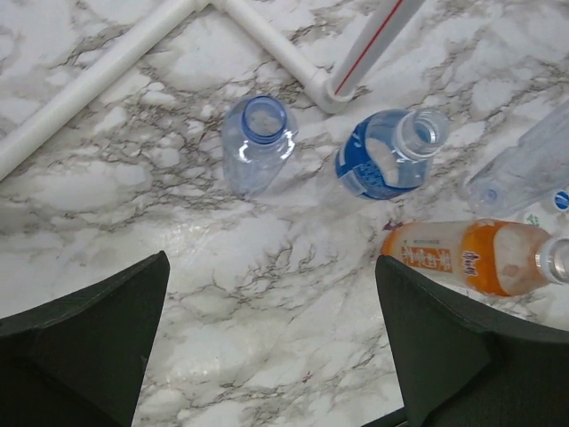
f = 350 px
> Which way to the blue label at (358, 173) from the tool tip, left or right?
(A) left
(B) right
(B) right
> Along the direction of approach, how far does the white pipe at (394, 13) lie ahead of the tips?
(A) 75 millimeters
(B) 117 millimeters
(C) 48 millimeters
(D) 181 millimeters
(D) 181 millimeters
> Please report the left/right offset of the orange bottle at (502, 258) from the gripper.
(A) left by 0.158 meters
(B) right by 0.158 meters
(B) right by 0.158 meters
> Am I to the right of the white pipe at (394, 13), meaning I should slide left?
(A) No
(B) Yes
(A) No
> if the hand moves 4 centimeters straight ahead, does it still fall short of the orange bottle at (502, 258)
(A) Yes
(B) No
(A) Yes
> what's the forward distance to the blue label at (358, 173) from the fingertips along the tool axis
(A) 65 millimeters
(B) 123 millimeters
(B) 123 millimeters
